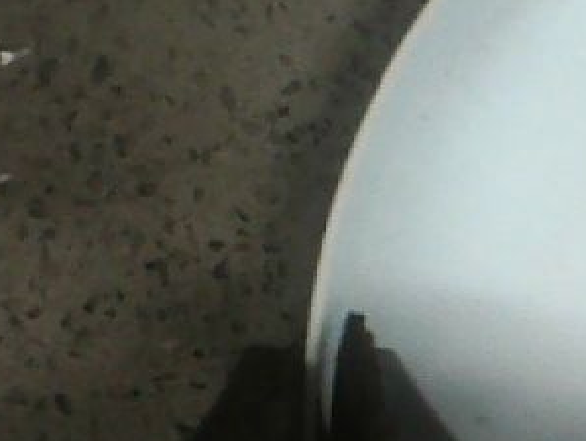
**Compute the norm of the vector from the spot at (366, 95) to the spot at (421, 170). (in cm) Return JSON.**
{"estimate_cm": 1.4}

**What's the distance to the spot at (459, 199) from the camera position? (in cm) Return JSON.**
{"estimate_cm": 14.2}

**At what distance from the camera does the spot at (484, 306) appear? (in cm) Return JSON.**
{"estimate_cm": 14.1}

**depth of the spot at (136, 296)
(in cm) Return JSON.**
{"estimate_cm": 13.0}

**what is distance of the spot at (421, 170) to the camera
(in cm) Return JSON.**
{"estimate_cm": 14.0}

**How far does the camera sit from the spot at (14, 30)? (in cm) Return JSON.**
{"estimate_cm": 13.0}

